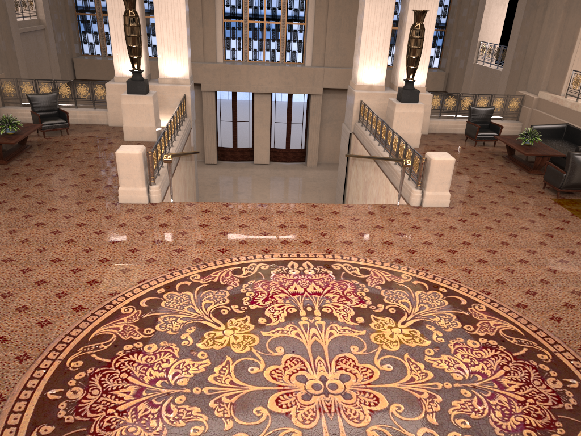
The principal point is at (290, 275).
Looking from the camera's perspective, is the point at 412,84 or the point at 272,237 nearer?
the point at 272,237

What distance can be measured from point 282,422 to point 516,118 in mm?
12324

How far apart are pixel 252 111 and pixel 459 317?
15638 mm

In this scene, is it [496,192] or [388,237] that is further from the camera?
[496,192]

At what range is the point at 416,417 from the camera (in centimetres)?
408

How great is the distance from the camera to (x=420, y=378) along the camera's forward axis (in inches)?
177

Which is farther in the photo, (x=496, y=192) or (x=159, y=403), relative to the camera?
(x=496, y=192)

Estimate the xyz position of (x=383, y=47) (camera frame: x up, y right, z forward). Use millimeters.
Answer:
(5426, 2228, 11933)

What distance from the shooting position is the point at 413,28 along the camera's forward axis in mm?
10534

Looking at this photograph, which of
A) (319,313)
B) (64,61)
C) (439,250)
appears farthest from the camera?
(64,61)

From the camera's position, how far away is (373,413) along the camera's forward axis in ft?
13.5

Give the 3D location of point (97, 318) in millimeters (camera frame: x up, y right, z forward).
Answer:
(-442, -1963, 5094)

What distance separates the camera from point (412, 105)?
36.3 ft

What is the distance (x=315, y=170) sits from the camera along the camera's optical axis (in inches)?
767

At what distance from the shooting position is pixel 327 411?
4.10m

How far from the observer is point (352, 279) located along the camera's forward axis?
603cm

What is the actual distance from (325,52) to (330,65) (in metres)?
0.47

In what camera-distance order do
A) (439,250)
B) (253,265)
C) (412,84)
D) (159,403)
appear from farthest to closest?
1. (412,84)
2. (439,250)
3. (253,265)
4. (159,403)

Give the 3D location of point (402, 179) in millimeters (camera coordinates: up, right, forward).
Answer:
(1545, 1799, 8024)

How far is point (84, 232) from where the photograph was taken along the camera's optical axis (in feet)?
22.4

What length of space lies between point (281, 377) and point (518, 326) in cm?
267

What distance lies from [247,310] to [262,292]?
42cm

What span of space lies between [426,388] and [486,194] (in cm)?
564
